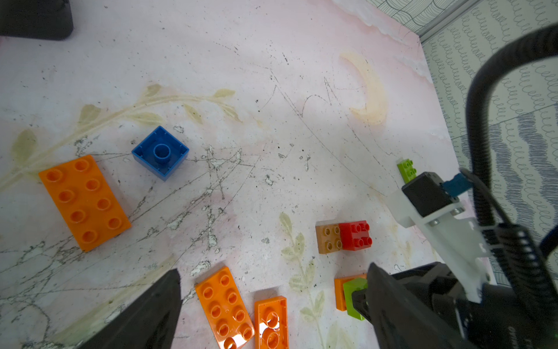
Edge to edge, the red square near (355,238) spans 3.7 centimeters.
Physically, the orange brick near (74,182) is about 6.2 centimeters in length.
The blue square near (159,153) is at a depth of 17.4 centimeters.
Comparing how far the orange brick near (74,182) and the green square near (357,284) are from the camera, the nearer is the orange brick.
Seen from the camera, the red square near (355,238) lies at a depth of 24.4 centimeters.
